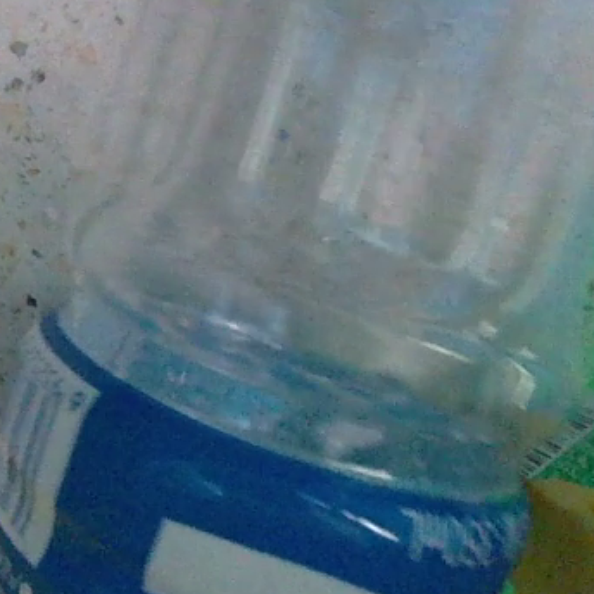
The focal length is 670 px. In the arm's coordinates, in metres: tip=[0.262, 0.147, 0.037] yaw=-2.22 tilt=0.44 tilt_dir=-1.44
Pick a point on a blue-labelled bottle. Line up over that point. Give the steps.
Blue-labelled bottle: pixel (240, 473)
Spot straight below the gripper: (231, 513)
Error right in the picture ≈ -0.008 m
Error up in the picture ≈ 0.020 m
Picture right, in the arm's axes = (cos(yaw), sin(yaw)) = (cos(-2.22), sin(-2.22)) = (-0.605, -0.797)
Picture up, in the arm's axes = (-sin(yaw), cos(yaw)) = (0.797, -0.605)
Move = error right × picture right + error up × picture up = -0.008 × (-0.605, -0.797) + 0.020 × (0.797, -0.605) = (0.021, -0.006) m
Goal = tip + move = (0.262, 0.147) + (0.021, -0.006) = (0.283, 0.141) m
Length of the move = √(0.021² + (-0.006)²) = 0.022 m
Lined up to begin with (within 0.02 m)? 0.022 ≥ 0.02, so no
